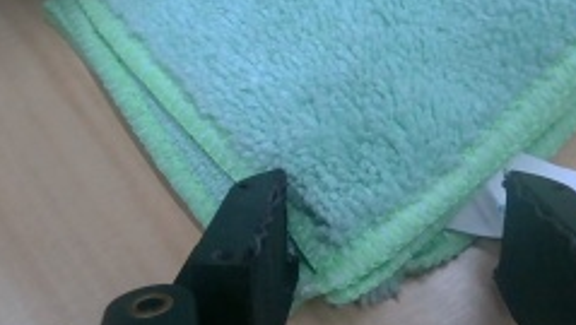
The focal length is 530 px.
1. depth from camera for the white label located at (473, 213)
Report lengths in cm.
Approximately 9.1 cm
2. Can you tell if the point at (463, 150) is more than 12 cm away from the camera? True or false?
False
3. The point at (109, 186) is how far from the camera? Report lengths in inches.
Approximately 5.0 in
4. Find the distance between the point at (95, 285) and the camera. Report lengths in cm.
Approximately 11.7 cm
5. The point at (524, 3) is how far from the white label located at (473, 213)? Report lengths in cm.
Approximately 4.3 cm
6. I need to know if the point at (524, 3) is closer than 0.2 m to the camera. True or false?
True
